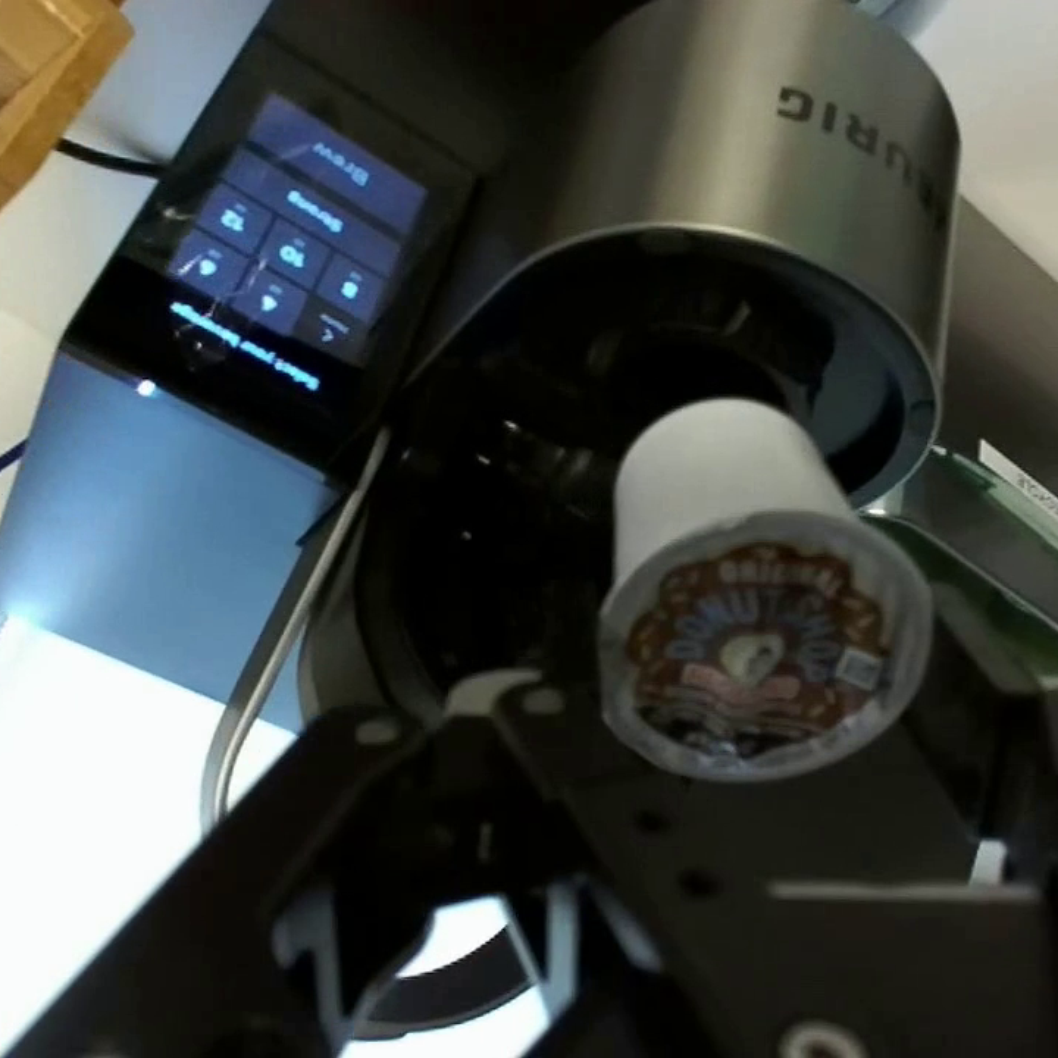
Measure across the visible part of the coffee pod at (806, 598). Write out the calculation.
Physical span ≈ 4.3 cm
Edges: (616, 577), (931, 613)
Apparent span = sqrt((931 - 616)^2 + (613 - 577)^2) = 317 px
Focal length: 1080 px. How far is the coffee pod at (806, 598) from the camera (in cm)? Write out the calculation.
Depth = focal length * physical span / apparent span = 1080 * 4.3 / 317 = 14.6 cm
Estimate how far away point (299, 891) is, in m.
0.09
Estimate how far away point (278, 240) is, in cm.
30.3
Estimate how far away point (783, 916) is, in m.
0.08
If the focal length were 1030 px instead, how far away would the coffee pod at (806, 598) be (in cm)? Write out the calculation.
Depth = focal length * physical span / apparent span = 1030 * 4.3 / 317 = 14.0 cm
